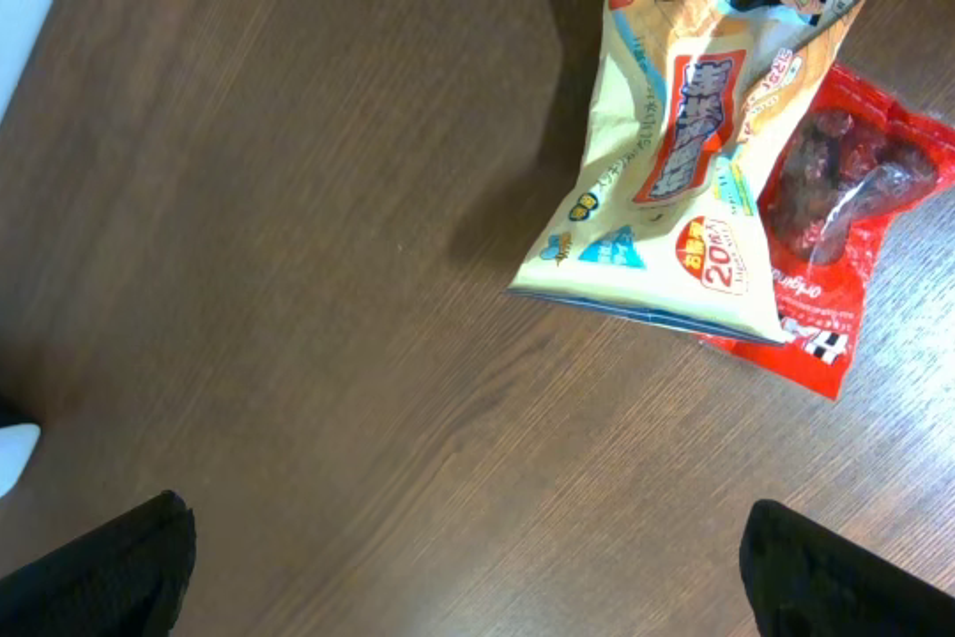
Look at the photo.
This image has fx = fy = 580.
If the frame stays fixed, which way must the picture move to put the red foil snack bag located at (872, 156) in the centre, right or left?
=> left
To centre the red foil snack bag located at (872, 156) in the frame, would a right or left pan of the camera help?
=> right
